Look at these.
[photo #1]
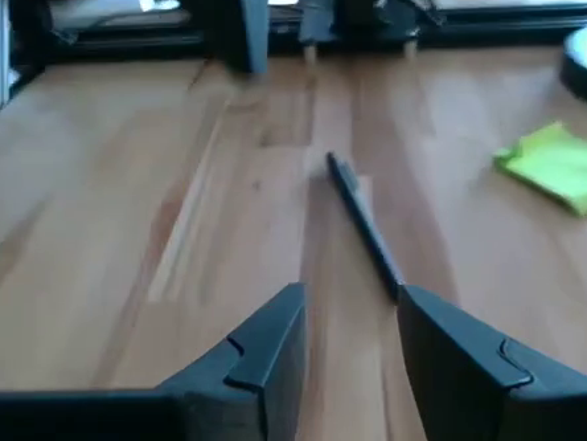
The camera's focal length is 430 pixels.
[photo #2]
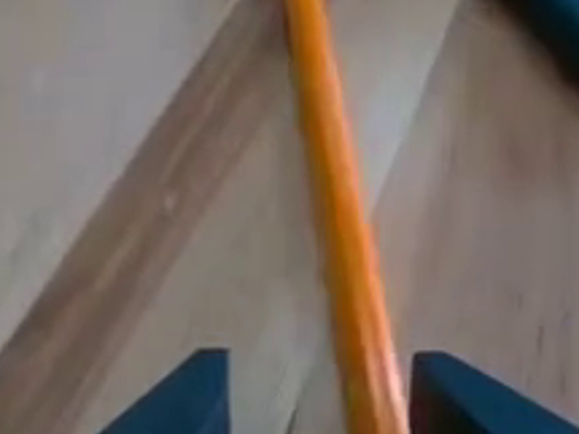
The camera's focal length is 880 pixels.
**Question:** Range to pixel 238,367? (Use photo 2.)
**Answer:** 12.8cm

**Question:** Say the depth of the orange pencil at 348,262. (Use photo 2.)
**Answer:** 13.9cm

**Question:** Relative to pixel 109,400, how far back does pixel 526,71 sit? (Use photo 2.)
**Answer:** 5.5cm

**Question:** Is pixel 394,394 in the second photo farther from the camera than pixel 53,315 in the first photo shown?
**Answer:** no

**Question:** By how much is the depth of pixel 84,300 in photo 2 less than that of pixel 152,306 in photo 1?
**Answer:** 11.0cm

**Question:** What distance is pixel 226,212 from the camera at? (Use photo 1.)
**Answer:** 29.7cm

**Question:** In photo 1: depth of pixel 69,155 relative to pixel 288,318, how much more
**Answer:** 28.5cm

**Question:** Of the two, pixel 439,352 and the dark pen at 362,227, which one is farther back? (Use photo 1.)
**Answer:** the dark pen at 362,227

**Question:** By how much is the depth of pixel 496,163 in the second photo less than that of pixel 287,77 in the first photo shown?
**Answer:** 28.1cm

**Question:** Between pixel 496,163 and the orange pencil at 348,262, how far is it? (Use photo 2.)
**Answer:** 3.9cm

